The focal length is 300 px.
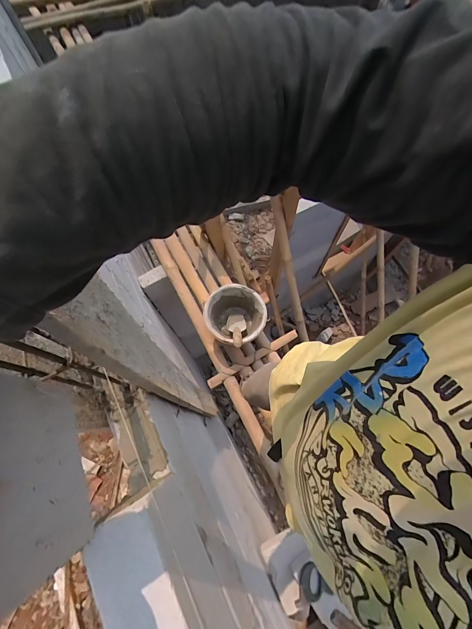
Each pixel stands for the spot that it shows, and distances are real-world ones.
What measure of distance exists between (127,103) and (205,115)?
3.3 centimetres

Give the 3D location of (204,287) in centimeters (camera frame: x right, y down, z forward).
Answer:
(-16.4, -13.8, 154.9)

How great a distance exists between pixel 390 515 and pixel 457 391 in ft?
0.357

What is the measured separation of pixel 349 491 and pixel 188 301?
1346mm

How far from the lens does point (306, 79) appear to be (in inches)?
5.63

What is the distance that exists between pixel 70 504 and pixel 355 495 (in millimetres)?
253

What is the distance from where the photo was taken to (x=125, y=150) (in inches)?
4.69

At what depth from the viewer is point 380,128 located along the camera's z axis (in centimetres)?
14.3

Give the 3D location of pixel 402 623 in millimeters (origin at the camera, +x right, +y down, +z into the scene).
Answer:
(106, 197, 192)

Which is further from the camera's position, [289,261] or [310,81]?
[289,261]

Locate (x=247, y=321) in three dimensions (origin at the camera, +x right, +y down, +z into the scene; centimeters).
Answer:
(5.5, 3.2, 144.6)

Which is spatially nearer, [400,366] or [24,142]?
[24,142]

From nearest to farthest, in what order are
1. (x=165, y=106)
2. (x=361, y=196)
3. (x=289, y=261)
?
(x=165, y=106)
(x=361, y=196)
(x=289, y=261)

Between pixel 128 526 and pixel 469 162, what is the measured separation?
406mm

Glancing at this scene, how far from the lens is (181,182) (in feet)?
0.458

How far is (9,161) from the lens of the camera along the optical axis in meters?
0.100

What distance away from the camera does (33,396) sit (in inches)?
10.89

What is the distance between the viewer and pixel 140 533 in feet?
1.036

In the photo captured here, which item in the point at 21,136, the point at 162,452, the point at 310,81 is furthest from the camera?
the point at 162,452

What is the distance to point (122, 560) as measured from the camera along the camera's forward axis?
305 mm

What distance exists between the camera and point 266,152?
0.499 feet

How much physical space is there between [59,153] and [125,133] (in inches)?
1.01

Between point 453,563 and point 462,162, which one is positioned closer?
point 462,162
